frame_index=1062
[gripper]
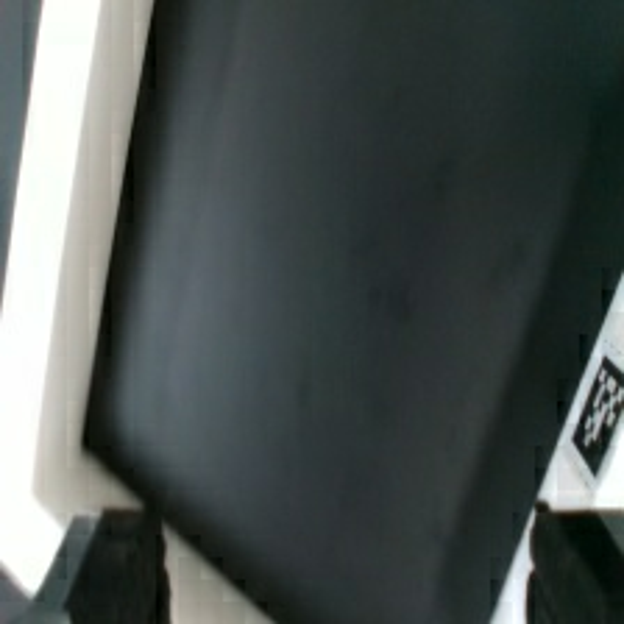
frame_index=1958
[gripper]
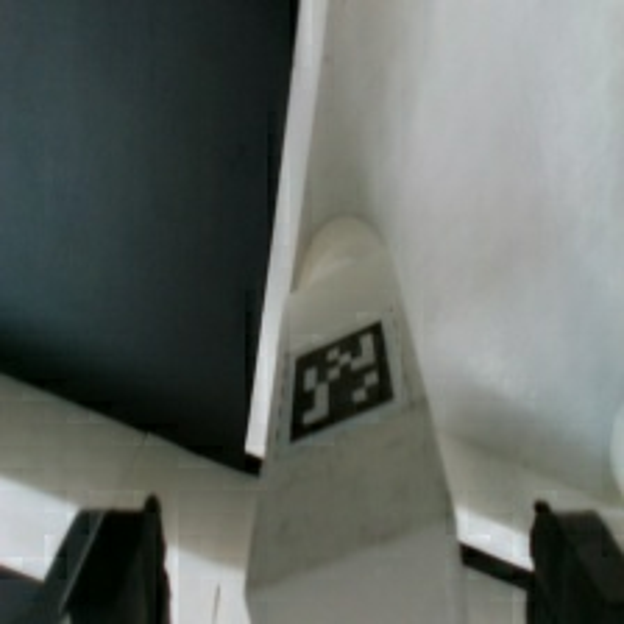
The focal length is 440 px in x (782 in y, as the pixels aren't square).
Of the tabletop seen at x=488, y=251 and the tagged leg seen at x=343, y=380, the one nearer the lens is the tagged leg.
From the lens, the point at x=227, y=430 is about 161 millimetres away.
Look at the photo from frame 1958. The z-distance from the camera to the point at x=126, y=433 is 161 millimetres.
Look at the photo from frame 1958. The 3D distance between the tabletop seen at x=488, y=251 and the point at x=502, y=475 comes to 44 millimetres.
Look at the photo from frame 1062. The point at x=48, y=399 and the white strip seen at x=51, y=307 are 23 millimetres apart.
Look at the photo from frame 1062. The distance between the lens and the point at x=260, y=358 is 182 millimetres.
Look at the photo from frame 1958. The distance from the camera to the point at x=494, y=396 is 151 millimetres.
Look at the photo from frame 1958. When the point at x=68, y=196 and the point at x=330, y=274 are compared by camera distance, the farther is the point at x=68, y=196.
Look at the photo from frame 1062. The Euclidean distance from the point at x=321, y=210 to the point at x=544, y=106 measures 81 millimetres.
